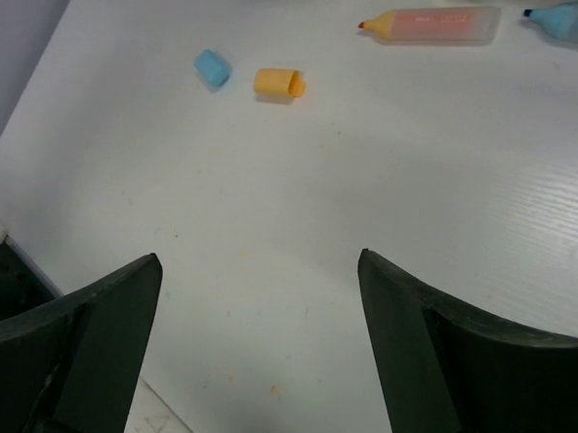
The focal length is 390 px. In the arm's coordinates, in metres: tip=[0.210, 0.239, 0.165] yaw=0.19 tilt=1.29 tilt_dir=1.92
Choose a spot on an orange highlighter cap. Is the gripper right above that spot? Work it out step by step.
Orange highlighter cap: at (278, 81)
Spot straight below the gripper: (366, 304)
Error right in the picture ~ -0.049 m
Error up in the picture ~ 0.190 m
Picture right, in the arm's axes = (cos(yaw), sin(yaw)) = (cos(0.19), sin(0.19)) = (0.982, 0.189)
Picture up, in the arm's axes = (-sin(yaw), cos(yaw)) = (-0.189, 0.982)
Move = error right * picture right + error up * picture up = -0.049 * (0.982, 0.189) + 0.190 * (-0.189, 0.982) = (-0.084, 0.177) m
Goal = tip + move = (0.210, 0.239) + (-0.084, 0.177) = (0.126, 0.416) m
Distance to move = sqrt((-0.084)**2 + 0.177**2) = 0.196 m
Lined up (within 0.02 m)? 0.196 >= 0.02, so no
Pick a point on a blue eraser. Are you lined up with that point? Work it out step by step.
Blue eraser: at (213, 67)
Spot straight below the gripper: (366, 304)
Error right in the picture ~ -0.120 m
Error up in the picture ~ 0.235 m
Picture right, in the arm's axes = (cos(yaw), sin(yaw)) = (cos(0.19), sin(0.19)) = (0.982, 0.189)
Picture up, in the arm's axes = (-sin(yaw), cos(yaw)) = (-0.189, 0.982)
Move = error right * picture right + error up * picture up = -0.120 * (0.982, 0.189) + 0.235 * (-0.189, 0.982) = (-0.162, 0.208) m
Goal = tip + move = (0.210, 0.239) + (-0.162, 0.208) = (0.048, 0.447) m
Distance to move = sqrt((-0.162)**2 + 0.208**2) = 0.264 m
Lined up (within 0.02 m)? 0.264 >= 0.02, so no
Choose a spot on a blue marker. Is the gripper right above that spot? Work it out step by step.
Blue marker: at (557, 19)
Spot straight below the gripper: (366, 304)
Error right in the picture ~ 0.146 m
Error up in the picture ~ 0.163 m
Picture right, in the arm's axes = (cos(yaw), sin(yaw)) = (cos(0.19), sin(0.19)) = (0.982, 0.189)
Picture up, in the arm's axes = (-sin(yaw), cos(yaw)) = (-0.189, 0.982)
Move = error right * picture right + error up * picture up = 0.146 * (0.982, 0.189) + 0.163 * (-0.189, 0.982) = (0.113, 0.188) m
Goal = tip + move = (0.210, 0.239) + (0.113, 0.188) = (0.323, 0.427) m
Distance to move = sqrt(0.113**2 + 0.188**2) = 0.219 m
Lined up (within 0.02 m)? 0.219 >= 0.02, so no
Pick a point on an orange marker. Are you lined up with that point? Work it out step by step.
Orange marker: at (435, 24)
Spot straight below the gripper: (366, 304)
Error right in the picture ~ 0.079 m
Error up in the picture ~ 0.193 m
Picture right, in the arm's axes = (cos(yaw), sin(yaw)) = (cos(0.19), sin(0.19)) = (0.982, 0.189)
Picture up, in the arm's axes = (-sin(yaw), cos(yaw)) = (-0.189, 0.982)
Move = error right * picture right + error up * picture up = 0.079 * (0.982, 0.189) + 0.193 * (-0.189, 0.982) = (0.041, 0.204) m
Goal = tip + move = (0.210, 0.239) + (0.041, 0.204) = (0.251, 0.443) m
Distance to move = sqrt(0.041**2 + 0.204**2) = 0.208 m
Lined up (within 0.02 m)? 0.208 >= 0.02, so no
